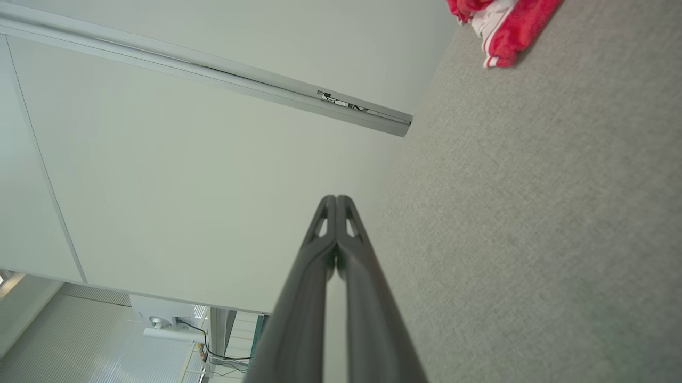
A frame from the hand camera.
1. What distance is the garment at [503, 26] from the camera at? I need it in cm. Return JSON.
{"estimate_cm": 20.0}
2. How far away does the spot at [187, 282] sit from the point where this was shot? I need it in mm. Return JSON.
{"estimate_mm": 1044}
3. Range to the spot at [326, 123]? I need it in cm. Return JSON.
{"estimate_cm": 69.9}
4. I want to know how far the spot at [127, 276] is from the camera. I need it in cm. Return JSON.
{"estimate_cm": 100.6}
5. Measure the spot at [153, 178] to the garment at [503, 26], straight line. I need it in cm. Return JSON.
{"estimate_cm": 90.2}
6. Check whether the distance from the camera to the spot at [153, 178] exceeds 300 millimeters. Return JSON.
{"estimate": true}
